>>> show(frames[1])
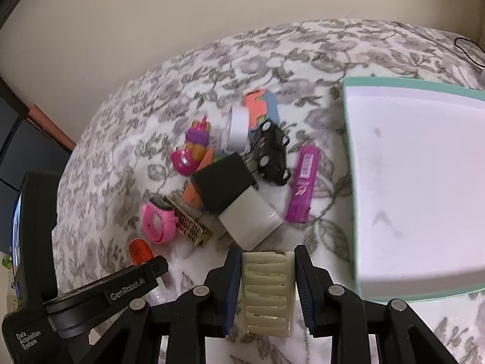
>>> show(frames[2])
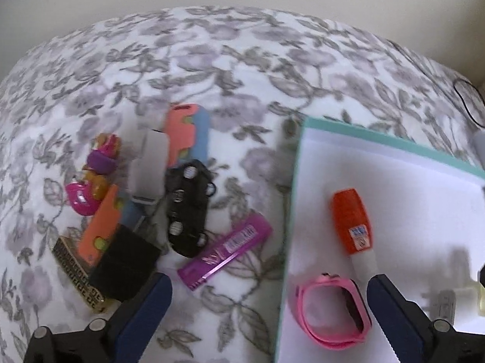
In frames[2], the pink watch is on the right.
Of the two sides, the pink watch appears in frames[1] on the left.
